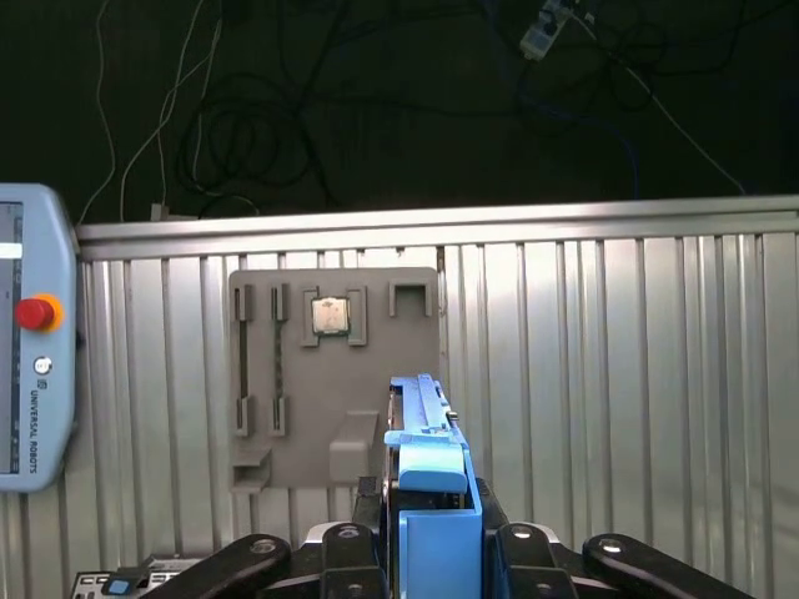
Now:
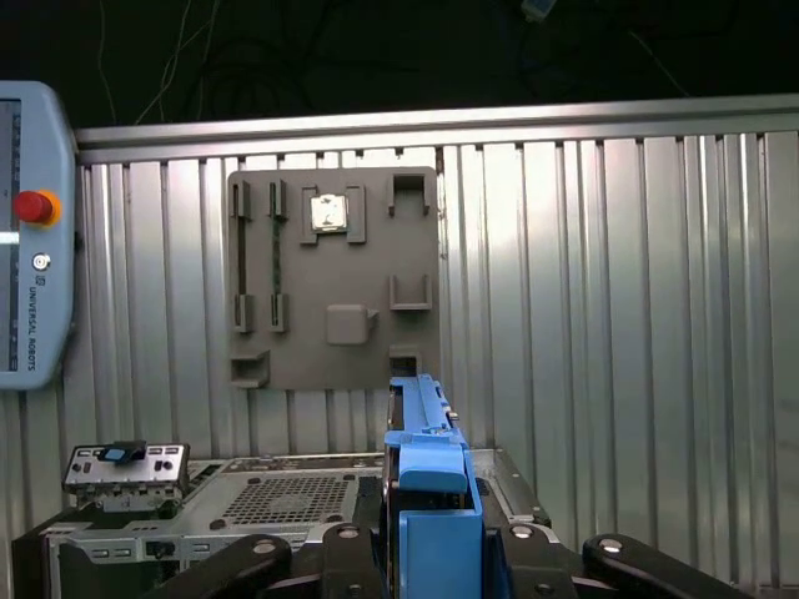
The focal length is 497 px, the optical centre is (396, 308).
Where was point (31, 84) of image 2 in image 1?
[33, 187]
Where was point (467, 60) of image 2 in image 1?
[466, 97]
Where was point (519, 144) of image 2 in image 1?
[520, 243]
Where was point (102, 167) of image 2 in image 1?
[104, 264]
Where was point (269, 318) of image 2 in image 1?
[270, 422]
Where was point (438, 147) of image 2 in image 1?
[439, 247]
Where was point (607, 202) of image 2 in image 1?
[606, 299]
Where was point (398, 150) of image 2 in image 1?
[399, 249]
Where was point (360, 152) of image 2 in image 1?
[361, 251]
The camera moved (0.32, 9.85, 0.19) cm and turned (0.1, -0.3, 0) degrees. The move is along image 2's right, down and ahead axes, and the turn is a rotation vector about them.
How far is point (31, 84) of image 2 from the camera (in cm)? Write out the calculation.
Same point in image 1: (33, 187)
Lens distortion: small
Corrected for the turn = (33, 187) rotated by (-0.1, 0.3, 0) degrees = (37, 188)
Disparity in y = 188 - 84 = 104 px
Pixels from centre = 188 - 308 = -120 px
Depth = (focal length * move down - pixels from centre * move ahead) / disparity = (497 * 9.85 - (-120) * 0.19) / 104 = (4895.45 - (-22.8)) / 104 = 4918.25 / 104 = 47.3 cm
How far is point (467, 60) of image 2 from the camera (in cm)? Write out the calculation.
Same point in image 1: (466, 97)
Lens distortion: small
Corrected for the turn = (466, 97) rotated by (-0.1, 0.3, 0) degrees = (469, 98)
Disparity in y = 98 - 60 = 38 px
Pixels from centre = 98 - 308 = -210 px
Depth = (focal length * move down - pixels from centre * move ahead) / disparity = (497 * 9.85 - (-210) * 0.19) / 38 = (4895.45 - (-39.9)) / 38 = 4935.35 / 38 = 129.9 cm
